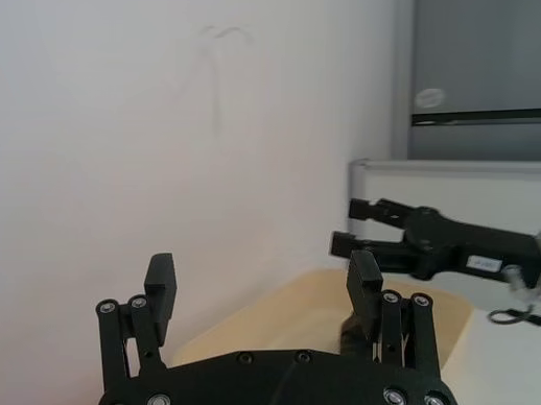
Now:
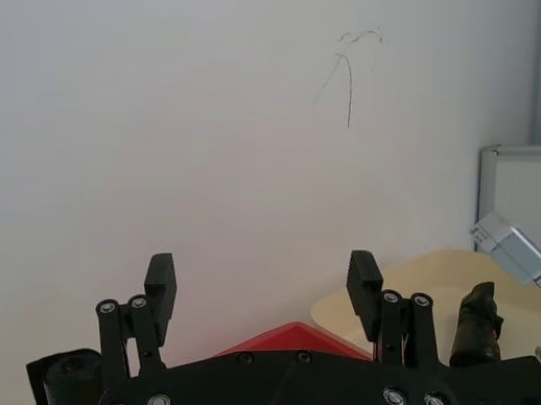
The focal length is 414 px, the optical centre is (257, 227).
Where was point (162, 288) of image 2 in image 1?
on the gripper
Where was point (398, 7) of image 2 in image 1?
[266, 7]
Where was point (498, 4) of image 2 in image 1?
[361, 21]
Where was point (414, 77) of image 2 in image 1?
[285, 85]
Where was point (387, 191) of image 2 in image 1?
[261, 207]
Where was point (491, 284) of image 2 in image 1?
hidden
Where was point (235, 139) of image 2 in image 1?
[66, 145]
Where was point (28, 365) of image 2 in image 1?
out of view
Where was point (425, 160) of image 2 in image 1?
[299, 173]
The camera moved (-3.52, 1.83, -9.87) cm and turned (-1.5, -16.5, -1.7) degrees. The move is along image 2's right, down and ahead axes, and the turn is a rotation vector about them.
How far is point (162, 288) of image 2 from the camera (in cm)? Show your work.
Match in image 1: it moves with the camera, so can't triangulate
Depth by eye ≈ 15.9 cm
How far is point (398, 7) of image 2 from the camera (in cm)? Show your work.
Match in image 1: (266, 7)
Lens distortion: small
Without the rotation = (266, 7) rotated by (1.5, 16.5, 1.7) degrees = (398, -17)
Parallax in y = -17 - 7 = -24 px
Pixels from centre = -17 - 227 = -244 px
Depth = (focal length · move down - pixels from centre · move ahead) / parallax = (414 · 1.83 - (-244) · (-9.87)) / (-24) = (757.62 - 2408.28) / (-24) = -1650.66 / (-24) = 68.8 cm
